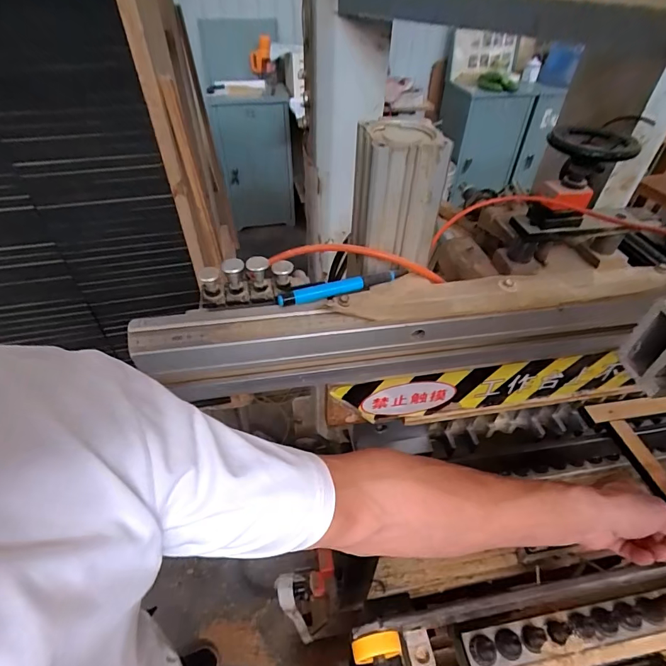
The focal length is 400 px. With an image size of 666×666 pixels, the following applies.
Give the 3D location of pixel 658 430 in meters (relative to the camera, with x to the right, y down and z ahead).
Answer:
(0.471, 0.141, 0.581)

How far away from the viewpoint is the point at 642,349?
0.186 meters

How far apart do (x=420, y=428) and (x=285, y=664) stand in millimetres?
1075

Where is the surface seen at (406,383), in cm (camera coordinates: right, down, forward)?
(7.8, 5.3, 42.4)

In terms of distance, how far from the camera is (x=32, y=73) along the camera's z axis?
18.78 inches

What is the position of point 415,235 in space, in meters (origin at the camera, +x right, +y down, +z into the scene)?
(0.076, -0.090, 0.371)

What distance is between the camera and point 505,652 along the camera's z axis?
1.588ft

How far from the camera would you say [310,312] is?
35.6cm

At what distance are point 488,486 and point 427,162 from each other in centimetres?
29.4

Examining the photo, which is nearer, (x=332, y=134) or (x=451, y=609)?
(x=451, y=609)

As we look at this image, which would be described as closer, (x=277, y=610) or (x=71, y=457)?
(x=71, y=457)

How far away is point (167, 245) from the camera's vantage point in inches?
26.26

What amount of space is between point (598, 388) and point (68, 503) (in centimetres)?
55.7

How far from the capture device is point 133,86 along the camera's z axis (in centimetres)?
51.7

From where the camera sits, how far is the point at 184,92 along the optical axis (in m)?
1.146

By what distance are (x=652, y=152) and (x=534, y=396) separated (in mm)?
879

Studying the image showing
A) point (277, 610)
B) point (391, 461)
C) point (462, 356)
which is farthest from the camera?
point (277, 610)

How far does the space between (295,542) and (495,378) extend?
0.930 ft

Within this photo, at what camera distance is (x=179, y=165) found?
59.8 cm

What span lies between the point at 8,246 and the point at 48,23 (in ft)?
1.095

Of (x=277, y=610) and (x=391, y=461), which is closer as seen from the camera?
(x=391, y=461)

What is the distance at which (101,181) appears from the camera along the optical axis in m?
0.579

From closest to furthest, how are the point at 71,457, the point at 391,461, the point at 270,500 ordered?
the point at 71,457, the point at 270,500, the point at 391,461
